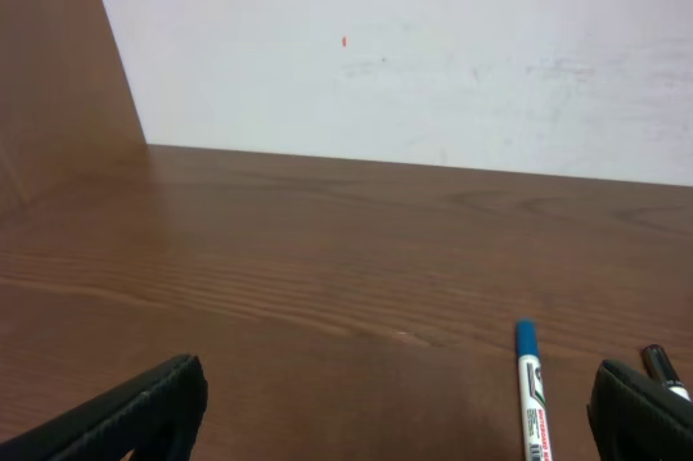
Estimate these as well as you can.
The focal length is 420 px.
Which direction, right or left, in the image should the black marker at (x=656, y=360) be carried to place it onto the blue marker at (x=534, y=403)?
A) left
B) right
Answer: A
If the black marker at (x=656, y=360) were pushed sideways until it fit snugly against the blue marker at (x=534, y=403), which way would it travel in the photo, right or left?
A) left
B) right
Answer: A
